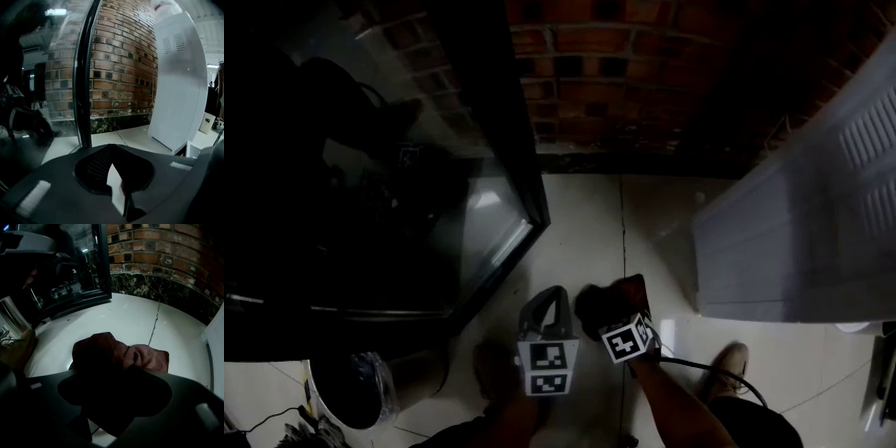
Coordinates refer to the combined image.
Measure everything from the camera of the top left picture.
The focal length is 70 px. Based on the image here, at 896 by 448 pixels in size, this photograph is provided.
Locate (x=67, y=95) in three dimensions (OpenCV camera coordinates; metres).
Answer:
(-0.255, -0.096, 0.326)

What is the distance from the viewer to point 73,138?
36.8 centimetres

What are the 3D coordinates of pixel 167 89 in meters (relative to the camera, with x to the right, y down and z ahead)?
(0.302, -0.119, 0.285)

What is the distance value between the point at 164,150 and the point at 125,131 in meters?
0.292

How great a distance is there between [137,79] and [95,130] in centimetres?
47.5

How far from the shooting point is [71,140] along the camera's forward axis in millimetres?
349

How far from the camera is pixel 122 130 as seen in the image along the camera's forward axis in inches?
19.68

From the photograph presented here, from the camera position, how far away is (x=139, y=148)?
32.3 cm

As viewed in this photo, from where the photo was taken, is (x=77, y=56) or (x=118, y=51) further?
(x=118, y=51)

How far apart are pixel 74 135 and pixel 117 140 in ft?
0.928

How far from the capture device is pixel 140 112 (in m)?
0.542

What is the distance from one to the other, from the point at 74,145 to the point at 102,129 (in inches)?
8.03

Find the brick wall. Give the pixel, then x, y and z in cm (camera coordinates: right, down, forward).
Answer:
[121,83], at (6.3, -19.1, 41.6)

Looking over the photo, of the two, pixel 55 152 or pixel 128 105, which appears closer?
pixel 55 152

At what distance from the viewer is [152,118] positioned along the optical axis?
395 millimetres

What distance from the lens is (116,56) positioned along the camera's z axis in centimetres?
35.1

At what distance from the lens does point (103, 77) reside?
0.367m

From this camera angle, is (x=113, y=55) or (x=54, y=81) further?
(x=113, y=55)
